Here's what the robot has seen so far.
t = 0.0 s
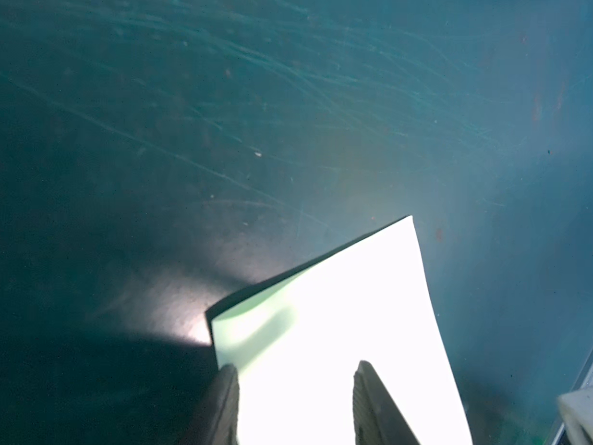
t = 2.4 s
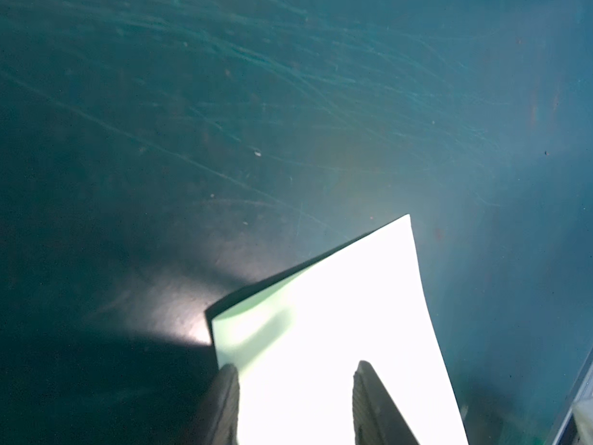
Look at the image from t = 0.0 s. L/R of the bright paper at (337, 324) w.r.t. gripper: right
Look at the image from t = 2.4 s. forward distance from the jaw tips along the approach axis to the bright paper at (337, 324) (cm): 2.4
